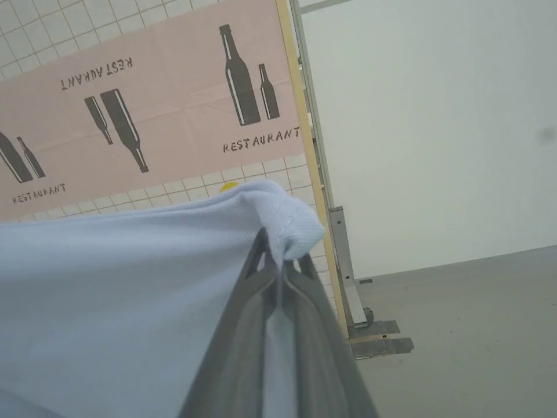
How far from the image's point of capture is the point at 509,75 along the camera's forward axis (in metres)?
0.705

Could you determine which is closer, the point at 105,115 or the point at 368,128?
the point at 105,115

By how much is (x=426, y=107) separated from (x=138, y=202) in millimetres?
763

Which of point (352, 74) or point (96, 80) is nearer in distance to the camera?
point (96, 80)

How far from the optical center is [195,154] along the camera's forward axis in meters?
0.644

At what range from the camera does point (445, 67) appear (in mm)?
697

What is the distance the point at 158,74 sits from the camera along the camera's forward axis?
1.885 feet

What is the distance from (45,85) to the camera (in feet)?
1.890

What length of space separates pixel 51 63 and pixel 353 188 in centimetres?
77.8

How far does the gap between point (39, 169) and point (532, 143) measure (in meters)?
1.280

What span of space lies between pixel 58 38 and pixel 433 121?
0.878 m

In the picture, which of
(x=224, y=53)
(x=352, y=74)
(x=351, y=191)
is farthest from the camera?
(x=351, y=191)

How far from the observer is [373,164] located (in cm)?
80.2

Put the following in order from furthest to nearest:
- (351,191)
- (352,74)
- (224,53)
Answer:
(351,191)
(352,74)
(224,53)

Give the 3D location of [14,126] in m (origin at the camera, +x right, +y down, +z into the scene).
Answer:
(-0.598, -0.188, 0.610)

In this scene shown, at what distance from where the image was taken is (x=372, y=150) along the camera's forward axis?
0.783 metres

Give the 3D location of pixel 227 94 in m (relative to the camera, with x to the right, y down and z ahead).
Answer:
(-0.107, -0.240, 0.595)

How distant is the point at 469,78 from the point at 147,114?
77.4 centimetres

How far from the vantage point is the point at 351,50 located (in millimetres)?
677

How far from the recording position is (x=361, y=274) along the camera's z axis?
0.974 meters

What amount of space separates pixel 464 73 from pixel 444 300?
0.667 metres

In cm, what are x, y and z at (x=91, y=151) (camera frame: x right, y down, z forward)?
(-42.9, -13.3, 64.0)
